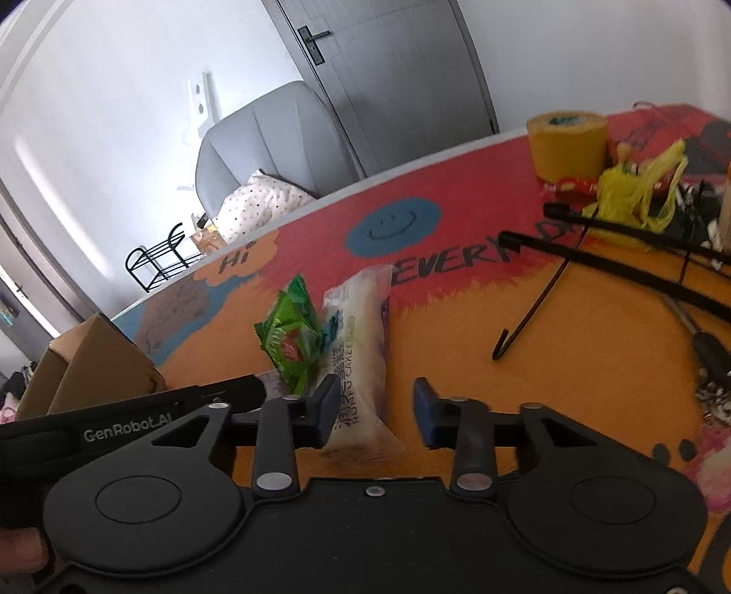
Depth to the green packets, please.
0.194 m

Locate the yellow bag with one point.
[640, 188]

